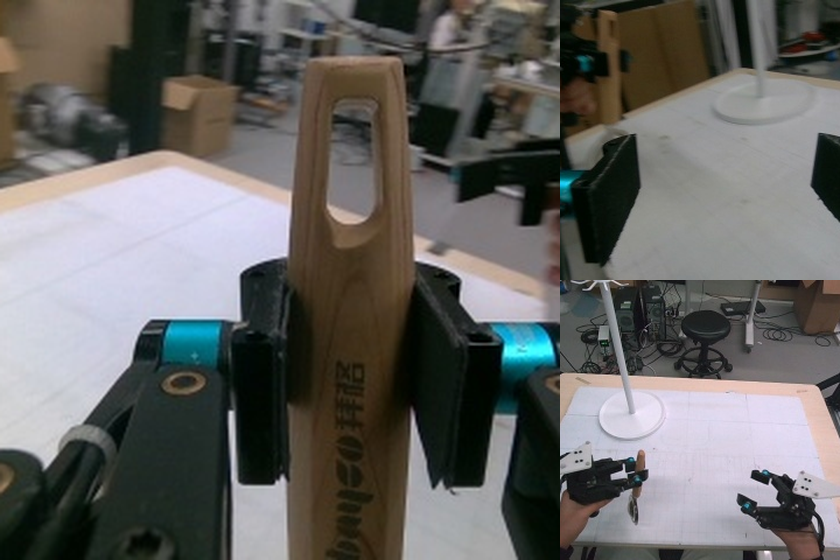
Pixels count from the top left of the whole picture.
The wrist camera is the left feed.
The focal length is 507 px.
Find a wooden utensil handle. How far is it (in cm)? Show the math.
Position in the image: (346, 290)
Endpoints: (293, 307), (409, 307)
Size in pixels = 409 − 293 = 116 px
Actual size ≈ 1.9 cm
Distance from the camera = focal length × actual size / size in pixels = 507 × 1.9 / 116 = 8.3 cm
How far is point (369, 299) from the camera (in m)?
0.079
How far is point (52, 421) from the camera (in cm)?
28.4
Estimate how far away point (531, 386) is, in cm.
6.9
